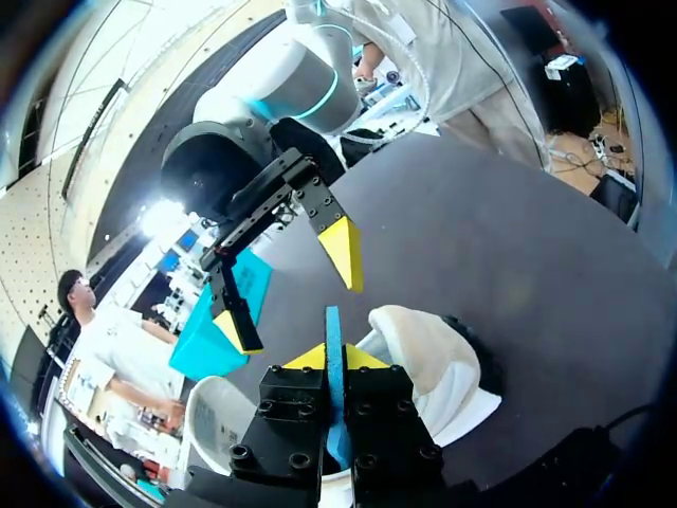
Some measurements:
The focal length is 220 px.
Prompt: Compute the norm of the vector from pixel (490, 193) to pixel (284, 187). I need it in millimeters.
Response: approximately 273 millimeters

Prompt: how far away is pixel (165, 307) from the camera in this shot
I need it in millimeters.
Response: approximately 4428 millimeters

Prompt: depth of pixel (284, 187)
I need it in millimeters.
Response: approximately 160 millimeters

Prompt: Depth ordering question: pixel (310, 221) in front of pixel (490, 193) relative to the camera?
Response: yes

Prompt: In terms of distance to the camera, which is greater: pixel (389, 239) or pixel (365, 331)?
Response: pixel (389, 239)

